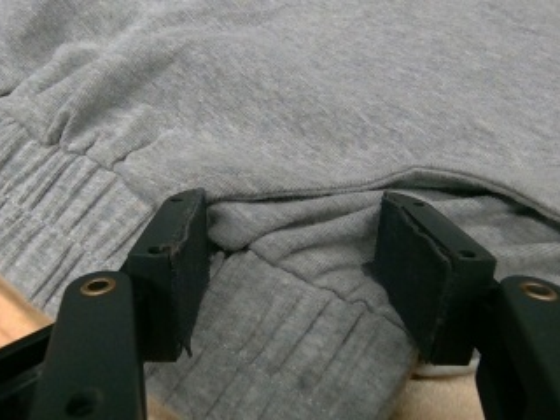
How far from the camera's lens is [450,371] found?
0.092 meters

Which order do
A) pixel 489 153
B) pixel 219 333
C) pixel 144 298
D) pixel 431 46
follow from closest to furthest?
pixel 144 298, pixel 219 333, pixel 489 153, pixel 431 46

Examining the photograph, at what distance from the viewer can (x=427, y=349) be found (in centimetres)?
7.6

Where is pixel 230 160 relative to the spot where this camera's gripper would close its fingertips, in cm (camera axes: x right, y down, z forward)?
(-1.8, -2.1, 0.0)

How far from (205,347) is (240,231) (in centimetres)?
3.0

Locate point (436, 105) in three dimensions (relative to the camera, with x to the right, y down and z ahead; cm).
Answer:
(5.1, -3.4, 12.7)

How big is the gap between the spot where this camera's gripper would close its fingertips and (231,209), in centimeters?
2.0

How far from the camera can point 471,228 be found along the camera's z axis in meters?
0.106

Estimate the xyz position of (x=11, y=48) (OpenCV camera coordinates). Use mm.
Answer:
(-110, -66, 149)

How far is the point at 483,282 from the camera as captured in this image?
0.069 meters

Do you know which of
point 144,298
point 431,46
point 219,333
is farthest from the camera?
point 431,46

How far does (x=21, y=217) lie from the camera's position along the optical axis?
10.6 centimetres

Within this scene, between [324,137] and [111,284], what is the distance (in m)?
0.078

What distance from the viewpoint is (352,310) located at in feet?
0.306

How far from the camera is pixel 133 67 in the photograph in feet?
0.428

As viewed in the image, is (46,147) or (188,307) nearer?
(188,307)

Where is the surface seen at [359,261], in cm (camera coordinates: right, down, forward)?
(2.1, 1.4, 10.3)

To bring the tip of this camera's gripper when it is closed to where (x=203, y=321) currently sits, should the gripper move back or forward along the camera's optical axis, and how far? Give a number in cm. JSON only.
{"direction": "back", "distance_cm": 1.8}

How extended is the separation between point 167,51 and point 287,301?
98 millimetres

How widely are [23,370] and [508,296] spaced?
0.081 metres

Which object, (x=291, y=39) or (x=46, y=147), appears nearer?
(x=46, y=147)

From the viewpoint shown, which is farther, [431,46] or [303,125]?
[431,46]

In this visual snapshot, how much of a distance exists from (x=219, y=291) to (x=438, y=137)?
81mm

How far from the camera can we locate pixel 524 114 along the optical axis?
0.422 ft

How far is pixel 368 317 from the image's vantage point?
9.3 cm

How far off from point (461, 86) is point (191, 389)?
0.417 ft

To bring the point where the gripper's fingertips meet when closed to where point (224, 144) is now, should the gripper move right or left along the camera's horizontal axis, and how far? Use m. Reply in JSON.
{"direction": "left", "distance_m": 0.021}
